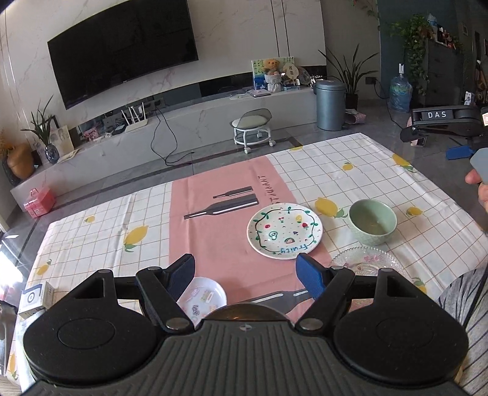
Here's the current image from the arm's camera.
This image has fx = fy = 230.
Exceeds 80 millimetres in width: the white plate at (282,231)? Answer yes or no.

yes

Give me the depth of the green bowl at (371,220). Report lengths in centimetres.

Approximately 41.0 centimetres.

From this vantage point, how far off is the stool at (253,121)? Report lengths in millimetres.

Somewhere near 1499 millimetres.

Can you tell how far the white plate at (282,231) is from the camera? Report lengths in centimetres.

About 44.4 centimetres.

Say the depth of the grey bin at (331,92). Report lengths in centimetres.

The grey bin at (331,92) sits about 154.3 centimetres away.

